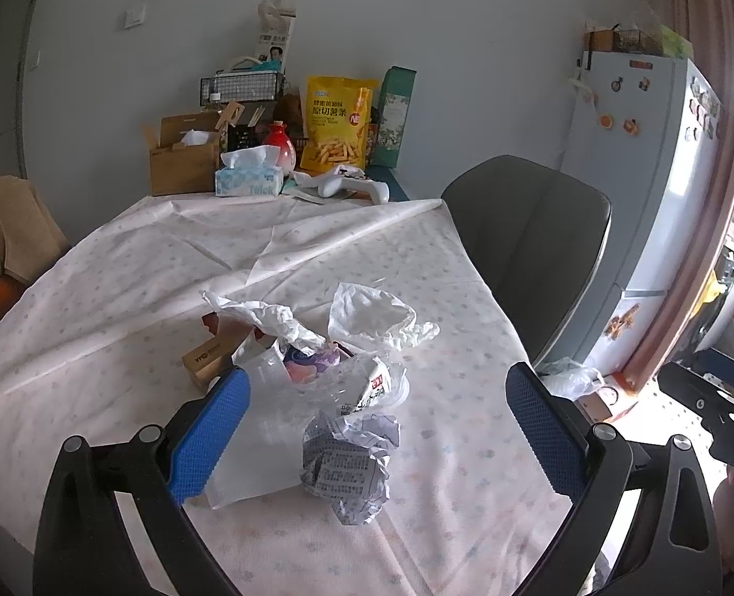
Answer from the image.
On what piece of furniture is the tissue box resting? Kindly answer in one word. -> Table
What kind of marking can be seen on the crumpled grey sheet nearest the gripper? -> It is marked with lines of dark printed text.
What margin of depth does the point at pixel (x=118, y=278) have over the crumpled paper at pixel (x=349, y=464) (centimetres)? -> 16.7 cm.
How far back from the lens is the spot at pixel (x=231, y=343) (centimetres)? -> 24.4 cm.
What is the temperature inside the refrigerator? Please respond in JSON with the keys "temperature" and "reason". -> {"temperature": null, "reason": "The internal temperature cannot be determined from the photo."}
